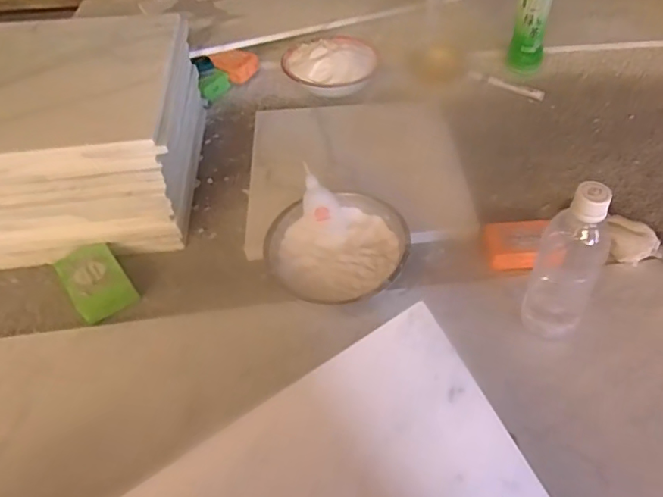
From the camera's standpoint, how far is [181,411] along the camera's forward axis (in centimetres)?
56.1

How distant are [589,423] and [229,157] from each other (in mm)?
625

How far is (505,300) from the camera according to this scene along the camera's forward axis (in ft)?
1.899

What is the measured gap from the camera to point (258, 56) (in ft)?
3.200

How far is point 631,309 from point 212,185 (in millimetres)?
587

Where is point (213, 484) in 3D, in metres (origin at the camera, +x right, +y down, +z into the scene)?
(-0.088, 0.185, 0.431)

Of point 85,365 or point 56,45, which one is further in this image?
point 56,45

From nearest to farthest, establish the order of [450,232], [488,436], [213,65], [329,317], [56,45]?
1. [488,436]
2. [329,317]
3. [450,232]
4. [56,45]
5. [213,65]

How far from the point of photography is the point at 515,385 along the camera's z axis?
1.724 ft

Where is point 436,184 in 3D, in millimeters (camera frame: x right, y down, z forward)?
(157, -94, 748)

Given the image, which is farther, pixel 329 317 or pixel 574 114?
pixel 574 114

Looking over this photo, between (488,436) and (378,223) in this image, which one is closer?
(488,436)

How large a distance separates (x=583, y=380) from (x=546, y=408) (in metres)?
0.051

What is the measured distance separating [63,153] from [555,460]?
60.4 centimetres

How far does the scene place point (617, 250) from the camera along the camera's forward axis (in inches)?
23.43

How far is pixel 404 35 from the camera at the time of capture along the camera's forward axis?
0.996 m

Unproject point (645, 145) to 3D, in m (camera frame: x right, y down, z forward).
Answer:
(0.505, -0.166, 0.756)

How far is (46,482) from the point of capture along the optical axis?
0.540 metres

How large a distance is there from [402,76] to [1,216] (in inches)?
24.23

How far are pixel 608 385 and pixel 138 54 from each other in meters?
0.696

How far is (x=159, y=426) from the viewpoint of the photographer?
0.555 metres

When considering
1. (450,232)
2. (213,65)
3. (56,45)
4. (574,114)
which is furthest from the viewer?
(213,65)

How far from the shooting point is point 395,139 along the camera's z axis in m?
0.831
